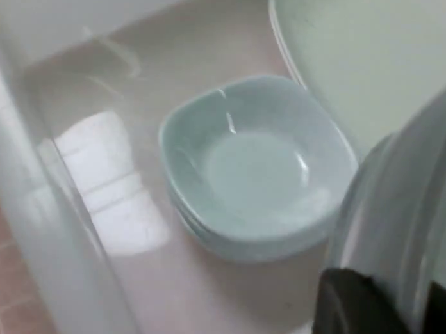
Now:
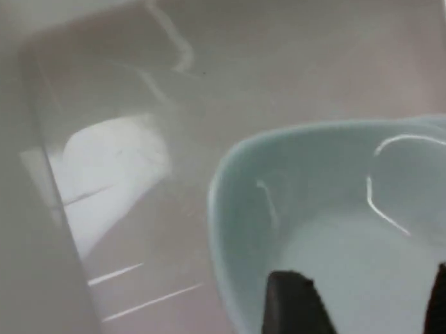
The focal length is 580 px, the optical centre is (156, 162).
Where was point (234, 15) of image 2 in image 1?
[154, 40]
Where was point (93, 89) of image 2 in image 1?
[72, 93]
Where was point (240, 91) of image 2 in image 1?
[161, 84]
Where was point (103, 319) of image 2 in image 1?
[91, 213]
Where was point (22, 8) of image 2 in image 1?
[23, 49]
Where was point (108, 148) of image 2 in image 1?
[85, 125]
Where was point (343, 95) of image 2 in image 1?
[221, 80]
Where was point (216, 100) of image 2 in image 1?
[147, 91]
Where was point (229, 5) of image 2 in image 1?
[151, 35]
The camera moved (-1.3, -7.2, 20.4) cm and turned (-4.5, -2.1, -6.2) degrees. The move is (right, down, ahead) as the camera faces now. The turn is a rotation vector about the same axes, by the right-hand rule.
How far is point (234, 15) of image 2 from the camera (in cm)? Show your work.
In image 1: (154, 40)
Lens distortion: small
Without the rotation = (154, 40) rotated by (4.5, 2.1, 6.2) degrees = (191, -7)
Shift in x = 191 - 234 = -43 px
Pixels from centre = 191 - 156 = 35 px
Depth = (focal length * move right - pixels from centre * move ahead) / shift = (580 * (-1.3) - 35 * 20.4) / (-43) = (-754 - 714) / (-43) = -1468 / (-43) = 34.1 cm
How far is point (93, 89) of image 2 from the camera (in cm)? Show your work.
In image 1: (72, 93)
Lens distortion: small
Without the rotation = (72, 93) rotated by (4.5, 2.1, 6.2) degrees = (103, 39)
Shift in y = 39 - 89 = -50 px
Pixels from centre = 39 - 162 = -123 px
Depth = (focal length * move down - pixels from centre * move ahead) / shift = (580 * (-7.2) - (-123) * 20.4) / (-50) = (-4176 - (-2509.2)) / (-50) = -1666.8 / (-50) = 33.3 cm
